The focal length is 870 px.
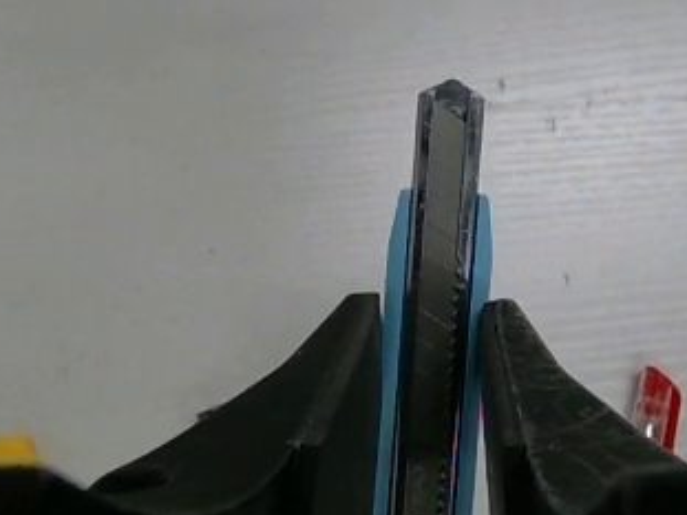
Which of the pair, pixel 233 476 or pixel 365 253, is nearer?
pixel 233 476

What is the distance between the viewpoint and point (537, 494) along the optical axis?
0.222 feet

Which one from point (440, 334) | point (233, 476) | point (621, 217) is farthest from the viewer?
point (621, 217)

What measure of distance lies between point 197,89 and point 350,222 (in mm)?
57

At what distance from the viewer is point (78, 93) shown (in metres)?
0.252

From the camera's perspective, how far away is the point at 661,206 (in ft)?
0.782

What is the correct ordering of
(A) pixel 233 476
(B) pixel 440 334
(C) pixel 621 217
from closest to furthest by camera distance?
1. (A) pixel 233 476
2. (B) pixel 440 334
3. (C) pixel 621 217

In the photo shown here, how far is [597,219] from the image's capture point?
9.42 inches

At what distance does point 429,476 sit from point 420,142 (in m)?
0.055

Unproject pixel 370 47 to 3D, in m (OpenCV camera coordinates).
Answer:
(0.008, -0.060, 0.248)

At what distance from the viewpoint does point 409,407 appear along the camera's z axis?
14.1 centimetres

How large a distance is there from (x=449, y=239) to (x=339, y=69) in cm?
12.0

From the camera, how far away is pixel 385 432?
14.3cm

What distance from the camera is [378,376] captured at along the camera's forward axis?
0.479 feet

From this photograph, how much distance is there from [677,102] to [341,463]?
0.177 m

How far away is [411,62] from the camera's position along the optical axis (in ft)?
0.810

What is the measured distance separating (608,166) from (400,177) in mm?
60

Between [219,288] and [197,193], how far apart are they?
0.089 feet

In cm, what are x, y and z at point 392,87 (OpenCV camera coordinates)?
(1.4, -4.9, 24.6)

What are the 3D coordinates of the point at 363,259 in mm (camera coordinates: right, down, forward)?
(6, 0, 243)

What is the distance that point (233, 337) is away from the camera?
0.243m

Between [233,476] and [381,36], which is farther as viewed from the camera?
[381,36]
